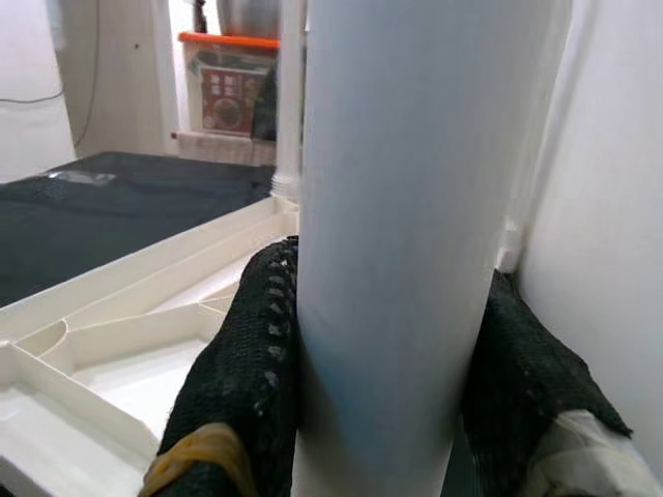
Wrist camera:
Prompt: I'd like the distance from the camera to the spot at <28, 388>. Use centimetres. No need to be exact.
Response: Maybe 26cm.

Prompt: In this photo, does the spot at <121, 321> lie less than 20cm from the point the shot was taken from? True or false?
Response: false

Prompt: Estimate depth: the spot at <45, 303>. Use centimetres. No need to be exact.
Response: Depth: 31cm.

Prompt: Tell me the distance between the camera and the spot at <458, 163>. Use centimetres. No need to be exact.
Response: Roughly 5cm.

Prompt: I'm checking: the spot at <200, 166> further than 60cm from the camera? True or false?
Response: true

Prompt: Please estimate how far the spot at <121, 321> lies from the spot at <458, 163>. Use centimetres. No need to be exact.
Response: Approximately 33cm.

